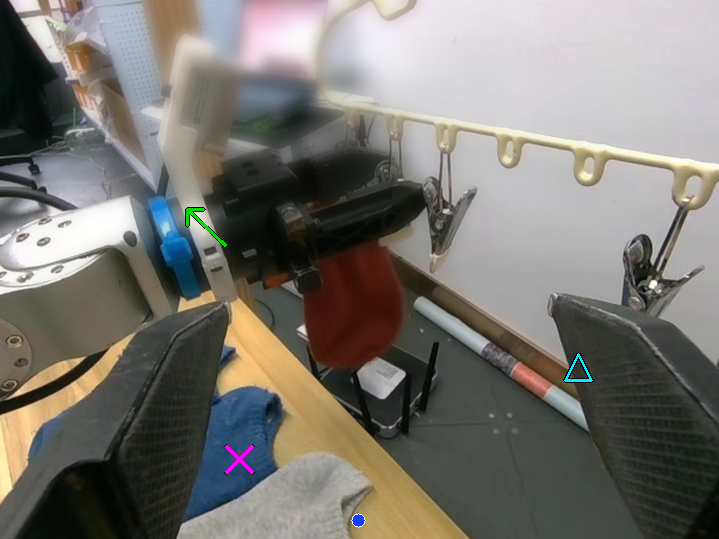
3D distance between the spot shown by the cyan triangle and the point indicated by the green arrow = 16.8cm.
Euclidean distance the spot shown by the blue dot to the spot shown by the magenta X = 10.2cm.
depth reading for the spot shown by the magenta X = 35.7cm.
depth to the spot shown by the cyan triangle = 9.8cm.
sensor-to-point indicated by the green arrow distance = 20.4cm.
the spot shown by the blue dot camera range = 32.3cm.
